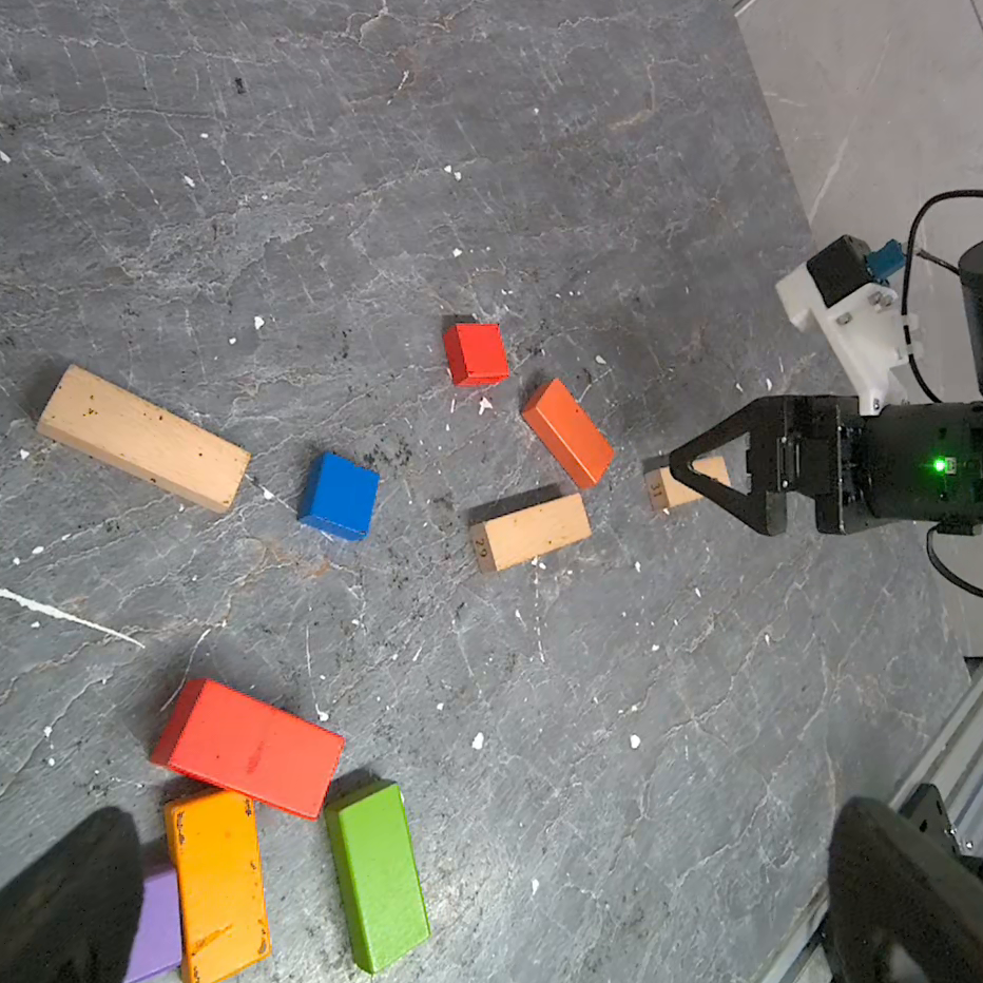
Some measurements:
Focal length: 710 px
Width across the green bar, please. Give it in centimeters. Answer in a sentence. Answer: It's about 3.2 centimeters across.
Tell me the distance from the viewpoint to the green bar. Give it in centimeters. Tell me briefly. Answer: 29.6 centimeters.
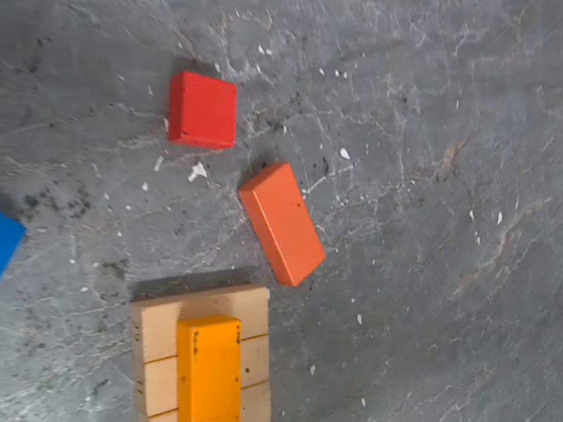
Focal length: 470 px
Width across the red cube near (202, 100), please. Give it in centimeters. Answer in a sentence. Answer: It's about 3.3 centimeters across.
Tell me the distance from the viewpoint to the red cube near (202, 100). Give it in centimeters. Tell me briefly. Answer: 22.2 centimeters.
